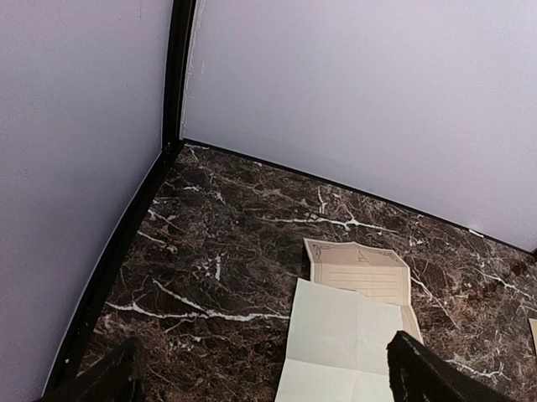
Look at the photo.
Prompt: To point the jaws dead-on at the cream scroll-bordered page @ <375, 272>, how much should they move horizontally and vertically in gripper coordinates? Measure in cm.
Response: right 18 cm / down 19 cm

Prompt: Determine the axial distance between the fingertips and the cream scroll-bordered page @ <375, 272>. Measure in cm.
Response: 29 cm

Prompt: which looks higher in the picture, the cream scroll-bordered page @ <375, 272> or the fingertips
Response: the cream scroll-bordered page @ <375, 272>

